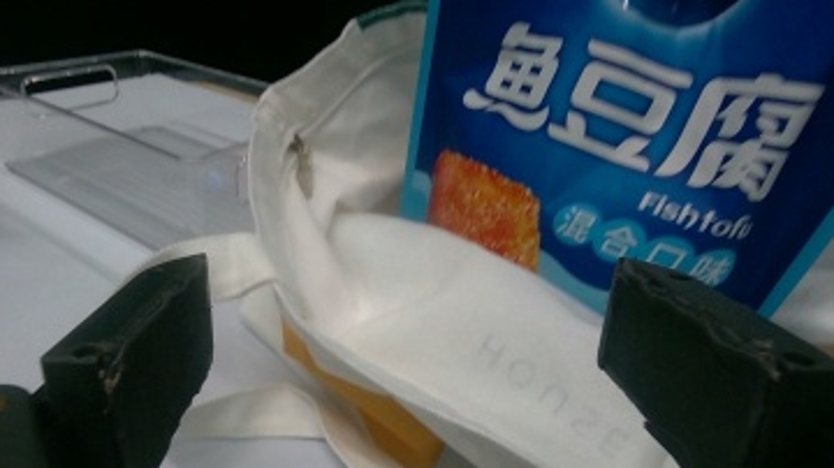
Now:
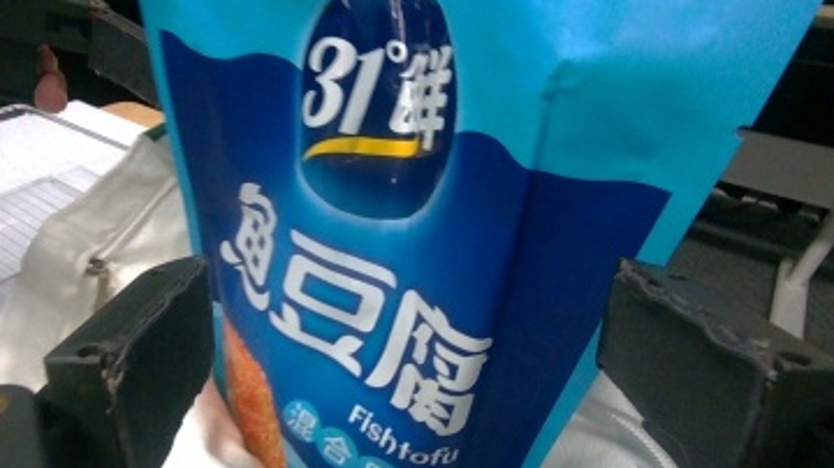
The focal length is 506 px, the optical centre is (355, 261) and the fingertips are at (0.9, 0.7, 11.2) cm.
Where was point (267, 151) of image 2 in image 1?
out of view
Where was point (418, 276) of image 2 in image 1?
[728, 61]
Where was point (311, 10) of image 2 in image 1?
out of view
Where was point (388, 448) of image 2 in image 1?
[687, 223]
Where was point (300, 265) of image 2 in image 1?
[593, 73]
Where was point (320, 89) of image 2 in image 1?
out of view
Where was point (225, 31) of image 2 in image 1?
out of view
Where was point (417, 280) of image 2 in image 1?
[725, 65]
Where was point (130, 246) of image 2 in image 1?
[324, 131]
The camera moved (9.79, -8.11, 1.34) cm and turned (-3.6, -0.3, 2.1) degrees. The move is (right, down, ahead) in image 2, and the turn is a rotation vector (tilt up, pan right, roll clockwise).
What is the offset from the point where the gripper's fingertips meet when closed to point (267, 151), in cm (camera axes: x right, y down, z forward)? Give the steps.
In image 1: out of view, so can't triangulate
Estimated depth ≈ 15.2 cm
Right of the camera = (x - centre x) × depth / focal length = (267 - 355) × 15.2 / 506 = -2.6 cm
Down from the camera = (y - centre y) × depth / focal length = (151 - 261) × 15.2 / 506 = -3.3 cm
From the fingertips = (right, down, depth) - fingertips = (-2.6, -3.3, 15.2) - (0.9, 0.7, 11.2) = (-3.5, -4.0, 4.0) cm
Between the fingers? no
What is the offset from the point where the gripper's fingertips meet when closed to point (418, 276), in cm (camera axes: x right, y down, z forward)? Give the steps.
In image 1: (728, 61)
Lens distortion: small
Corrected for the turn = (728, 61) rotated by (3.6, 0.3, -2.1) degrees = (734, 8)
Shift in x = 734 - 418 = 316 px
Pixels from centre = 734 - 355 = 379 px
Depth = (focal length × move right - pixels from centre × move ahead) / shift = (506 × 9.79 - 379 × 1.34) / 316 = (4953.74 - 507.86) / 316 = 4445.88 / 316 = 14.1 cm
Right of the camera = (x - centre x) × depth / focal length = (418 - 355) × 14.1 / 506 = 1.8 cm
Down from the camera = (y - centre y) × depth / focal length = (276 - 261) × 14.1 / 506 = 0.4 cm
From the fingertips = (right, down, depth) - fingertips = (1.8, 0.4, 14.1) - (0.9, 0.7, 11.2) = (0.9, -0.3, 2.9) cm
Between the fingers? no
